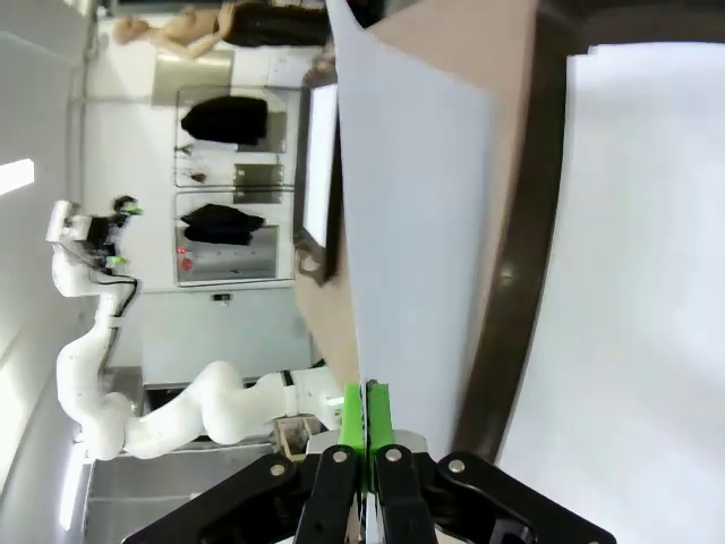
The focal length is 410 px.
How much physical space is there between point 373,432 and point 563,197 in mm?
187

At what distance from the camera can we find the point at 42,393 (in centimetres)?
256.7

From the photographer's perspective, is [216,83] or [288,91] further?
[288,91]

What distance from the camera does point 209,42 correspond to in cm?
170.3

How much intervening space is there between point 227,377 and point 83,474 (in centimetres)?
347.5

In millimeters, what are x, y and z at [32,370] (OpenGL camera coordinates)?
(-2700, -683, -2473)

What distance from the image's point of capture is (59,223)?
0.603m

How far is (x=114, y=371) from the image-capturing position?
14.482 feet

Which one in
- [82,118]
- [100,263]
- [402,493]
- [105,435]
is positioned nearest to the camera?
[402,493]

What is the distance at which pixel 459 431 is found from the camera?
304mm

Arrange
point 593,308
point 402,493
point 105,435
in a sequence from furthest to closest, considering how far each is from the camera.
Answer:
point 105,435 → point 593,308 → point 402,493

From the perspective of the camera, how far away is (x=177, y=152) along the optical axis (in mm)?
3830

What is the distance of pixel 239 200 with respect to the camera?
428.4 cm

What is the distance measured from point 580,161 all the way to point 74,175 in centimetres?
461.8

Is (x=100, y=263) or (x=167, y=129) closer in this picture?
(x=100, y=263)

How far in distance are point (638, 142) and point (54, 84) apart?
4.280 meters

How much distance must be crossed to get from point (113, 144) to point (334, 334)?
4.163 m

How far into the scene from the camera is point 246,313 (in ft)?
15.722

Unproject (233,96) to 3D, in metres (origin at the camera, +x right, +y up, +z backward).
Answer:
(-1.297, 1.866, -3.606)

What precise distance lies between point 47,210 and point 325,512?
4.102 metres

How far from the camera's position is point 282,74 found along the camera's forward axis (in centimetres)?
374.5

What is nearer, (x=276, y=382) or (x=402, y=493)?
(x=402, y=493)

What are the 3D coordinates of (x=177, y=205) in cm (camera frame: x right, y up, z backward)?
(-202.7, 86.4, -404.2)
